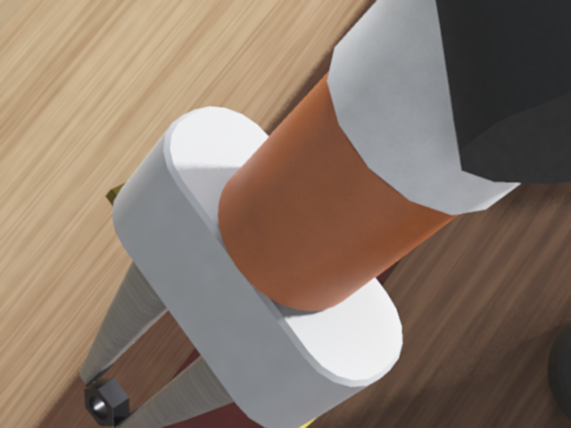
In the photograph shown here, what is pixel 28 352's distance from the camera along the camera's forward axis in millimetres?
799

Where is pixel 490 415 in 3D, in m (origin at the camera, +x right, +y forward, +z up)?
(0.171, 0.808, -0.168)

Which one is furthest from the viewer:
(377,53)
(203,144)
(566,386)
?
(566,386)

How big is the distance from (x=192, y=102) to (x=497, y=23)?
58.0cm

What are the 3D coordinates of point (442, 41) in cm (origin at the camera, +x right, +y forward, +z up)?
(3.5, 21.6, 3.9)

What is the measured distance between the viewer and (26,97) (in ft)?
1.630

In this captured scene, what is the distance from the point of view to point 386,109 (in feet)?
0.792

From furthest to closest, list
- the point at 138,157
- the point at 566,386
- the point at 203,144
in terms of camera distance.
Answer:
1. the point at 566,386
2. the point at 138,157
3. the point at 203,144

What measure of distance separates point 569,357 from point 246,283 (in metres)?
0.542

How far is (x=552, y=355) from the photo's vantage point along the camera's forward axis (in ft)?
2.643

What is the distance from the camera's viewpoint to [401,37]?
234 millimetres

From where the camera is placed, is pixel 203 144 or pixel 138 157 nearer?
pixel 203 144

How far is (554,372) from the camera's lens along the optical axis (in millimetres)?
794

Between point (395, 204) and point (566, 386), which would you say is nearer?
point (395, 204)

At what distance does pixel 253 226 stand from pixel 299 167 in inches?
1.16

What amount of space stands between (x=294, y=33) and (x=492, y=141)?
0.723m

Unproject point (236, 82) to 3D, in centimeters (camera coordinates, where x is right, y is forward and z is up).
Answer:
(-4.2, 84.0, 11.4)

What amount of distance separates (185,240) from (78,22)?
0.705 ft

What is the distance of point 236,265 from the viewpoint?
305 mm

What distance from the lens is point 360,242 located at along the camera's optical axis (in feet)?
0.905

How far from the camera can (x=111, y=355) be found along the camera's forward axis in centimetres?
41.4

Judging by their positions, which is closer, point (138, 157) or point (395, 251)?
point (395, 251)

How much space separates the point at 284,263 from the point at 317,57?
0.803 m
